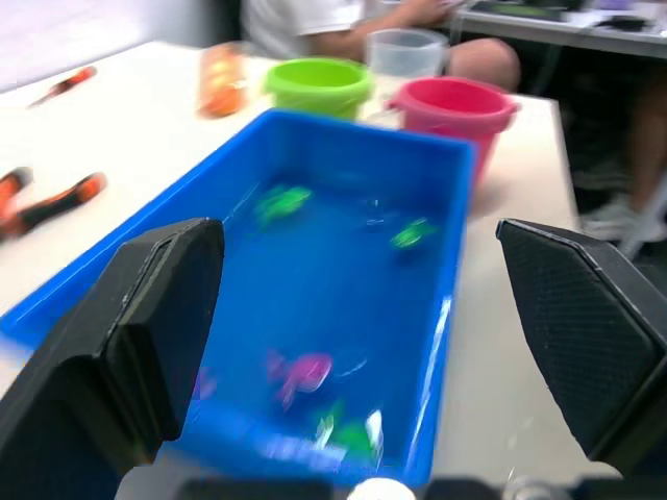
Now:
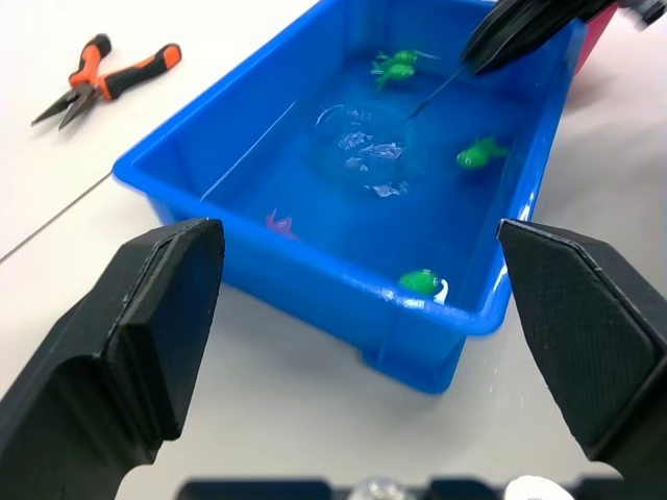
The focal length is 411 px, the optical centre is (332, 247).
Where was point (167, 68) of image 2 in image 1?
[85, 199]
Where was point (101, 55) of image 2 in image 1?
[15, 190]
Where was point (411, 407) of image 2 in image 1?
out of view
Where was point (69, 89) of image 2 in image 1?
out of view
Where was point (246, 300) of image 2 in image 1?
hidden
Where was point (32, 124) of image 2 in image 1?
out of view
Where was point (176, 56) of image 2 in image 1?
[96, 188]
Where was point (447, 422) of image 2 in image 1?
out of view
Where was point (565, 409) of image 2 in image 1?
on the gripper
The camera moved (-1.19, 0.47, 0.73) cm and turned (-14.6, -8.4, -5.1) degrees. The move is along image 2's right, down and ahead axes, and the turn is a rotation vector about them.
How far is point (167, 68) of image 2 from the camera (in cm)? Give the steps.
Same point in image 1: (85, 199)
Lens distortion: small
With the camera's turn undone = (85, 199) rotated by (14.6, 8.4, 5.1) degrees = (157, 75)
Disparity in x = 157 - 167 = -10 px
Pixels from centre = 157 - 332 = -175 px
Depth = (focal length * move right - pixels from centre * move ahead) / disparity = (411 * (-1.19) - (-175) * 0.73) / (-10) = (-489.09 - (-127.75)) / (-10) = -361.34 / (-10) = 36.1 cm
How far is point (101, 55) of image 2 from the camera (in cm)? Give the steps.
Same point in image 1: (15, 190)
Lens distortion: small
With the camera's turn undone = (15, 190) rotated by (14.6, 8.4, 5.1) degrees = (93, 62)
Disparity in x = 93 - 101 = -8 px, too small to triangulate
Depth by eye: about 36.7 cm
